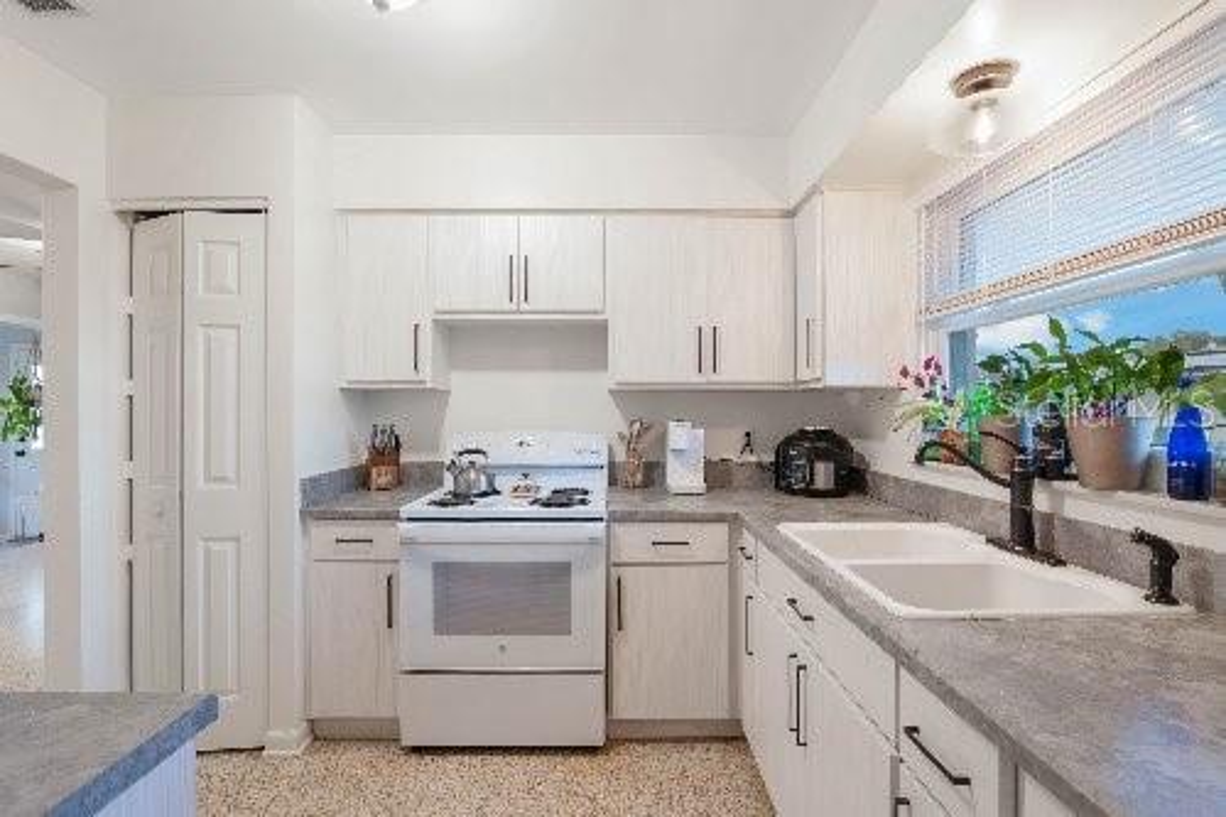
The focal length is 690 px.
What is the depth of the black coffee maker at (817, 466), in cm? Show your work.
Endpoints: (772, 473), (861, 473)
Real size: about 35.9 cm
Apparent size = 861 - 772 = 89 px
Distance from the camera = focal length * real size / apparent size = 690 * 35.9 / 89 = 278.3 cm
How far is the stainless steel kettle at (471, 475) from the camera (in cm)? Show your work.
Endpoints: (447, 472), (493, 472)
Real size: about 18.4 cm
Apparent size = 493 - 447 = 46 px
Distance from the camera = focal length * real size / apparent size = 690 * 18.4 / 46 = 276.0 cm
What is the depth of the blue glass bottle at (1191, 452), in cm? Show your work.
Endpoints: (1188, 404), (1188, 500)
Real size: about 18.1 cm
Apparent size = 500 - 404 = 96 px
Distance from the camera = focal length * real size / apparent size = 690 * 18.1 / 96 = 130.1 cm
